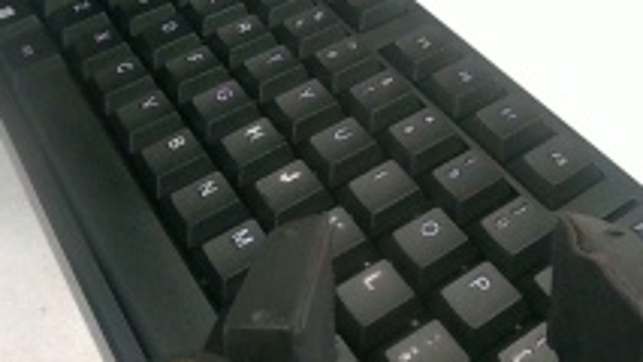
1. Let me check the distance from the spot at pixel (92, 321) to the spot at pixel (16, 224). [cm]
approximately 4.3cm
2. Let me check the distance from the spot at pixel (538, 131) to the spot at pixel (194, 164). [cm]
approximately 9.1cm
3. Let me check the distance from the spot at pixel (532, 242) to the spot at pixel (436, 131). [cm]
approximately 4.2cm
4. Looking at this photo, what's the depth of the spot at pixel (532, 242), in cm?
approximately 14.7cm
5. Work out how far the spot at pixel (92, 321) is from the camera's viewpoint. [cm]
approximately 17.0cm
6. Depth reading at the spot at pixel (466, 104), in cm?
approximately 18.0cm
